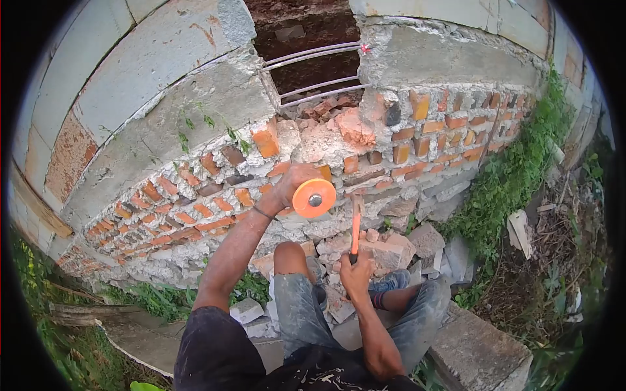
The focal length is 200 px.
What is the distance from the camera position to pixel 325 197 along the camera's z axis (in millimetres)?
352

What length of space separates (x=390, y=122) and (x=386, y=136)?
0.043 m

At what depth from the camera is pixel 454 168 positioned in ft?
2.524

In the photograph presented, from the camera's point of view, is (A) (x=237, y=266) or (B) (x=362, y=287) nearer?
(A) (x=237, y=266)

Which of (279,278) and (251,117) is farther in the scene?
(279,278)

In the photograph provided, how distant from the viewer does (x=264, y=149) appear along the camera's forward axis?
45.7 centimetres

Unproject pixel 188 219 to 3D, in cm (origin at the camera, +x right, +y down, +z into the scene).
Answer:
(-45.8, 6.7, 61.3)

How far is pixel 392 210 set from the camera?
937 mm

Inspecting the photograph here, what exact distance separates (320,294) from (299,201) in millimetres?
615

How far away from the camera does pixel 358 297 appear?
0.403 m

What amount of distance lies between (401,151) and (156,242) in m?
1.094

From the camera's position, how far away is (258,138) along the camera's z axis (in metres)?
0.426

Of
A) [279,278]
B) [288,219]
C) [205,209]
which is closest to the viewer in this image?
[279,278]

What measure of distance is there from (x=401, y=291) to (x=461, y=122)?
0.595 m

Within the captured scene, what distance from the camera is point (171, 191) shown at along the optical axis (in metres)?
0.489

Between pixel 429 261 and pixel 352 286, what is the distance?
1.079 metres

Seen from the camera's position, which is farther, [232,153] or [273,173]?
[273,173]

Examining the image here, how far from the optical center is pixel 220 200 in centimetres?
57.8

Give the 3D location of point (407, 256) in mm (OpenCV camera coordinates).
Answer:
(522, 319, 1032)

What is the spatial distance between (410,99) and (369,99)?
113 mm

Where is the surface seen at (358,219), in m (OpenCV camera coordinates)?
(0.091, 0.040, 0.426)

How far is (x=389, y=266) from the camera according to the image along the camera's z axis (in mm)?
901

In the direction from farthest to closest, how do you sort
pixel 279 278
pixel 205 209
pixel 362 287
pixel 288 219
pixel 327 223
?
1. pixel 327 223
2. pixel 288 219
3. pixel 205 209
4. pixel 279 278
5. pixel 362 287
